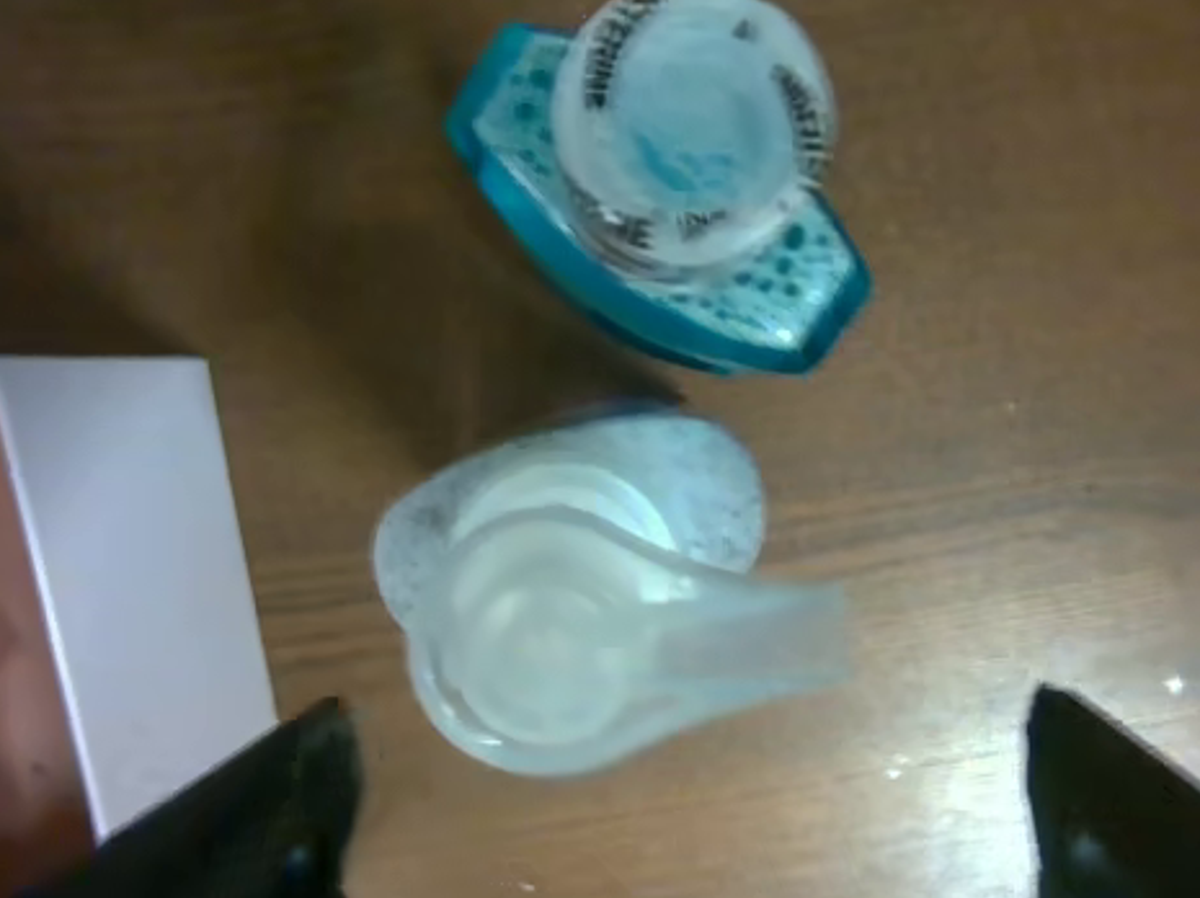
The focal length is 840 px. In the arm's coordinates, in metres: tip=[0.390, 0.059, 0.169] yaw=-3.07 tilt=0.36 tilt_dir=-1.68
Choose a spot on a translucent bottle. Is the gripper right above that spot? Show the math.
Translucent bottle: pixel (579, 610)
Where the gripper would land: (654, 706)
Gap right in the picture ~ -0.010 m
Gap up in the picture ~ 0.011 m
Picture right, in the arm's axes = (cos(yaw), sin(yaw)) = (cos(-3.07), sin(-3.07)) = (-0.997, -0.072)
Picture up, in the arm's axes = (-sin(yaw), cos(yaw)) = (0.072, -0.997)
Move = gap right * picture right + gap up * picture up = -0.010 * (-0.997, -0.072) + 0.011 * (0.072, -0.997) = (0.011, -0.010) m
Goal = tip + move = (0.390, 0.059) + (0.011, -0.010) = (0.401, 0.049) m
Distance to move = sqrt(0.011**2 + (-0.010)**2) = 0.015 m
Lined up (within 0.02 m)? 0.015 < 0.02, so yes
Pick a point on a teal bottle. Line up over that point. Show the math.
Teal bottle: pixel (674, 169)
Where the gripper would land: (654, 706)
Gap right in the picture ~ 0.002 m
Gap up in the picture ~ 0.064 m
Picture right, in the arm's axes = (cos(yaw), sin(yaw)) = (cos(-3.07), sin(-3.07)) = (-0.997, -0.072)
Picture up, in the arm's axes = (-sin(yaw), cos(yaw)) = (0.072, -0.997)
Move = gap right * picture right + gap up * picture up = 0.002 * (-0.997, -0.072) + 0.064 * (0.072, -0.997) = (0.003, -0.064) m
Goal = tip + move = (0.390, 0.059) + (0.003, -0.064) = (0.393, -0.005) m
Distance to move = sqrt(0.003**2 + (-0.064)**2) = 0.064 m
Lined up to begin with (within 0.02 m)? 0.064 >= 0.02, so no
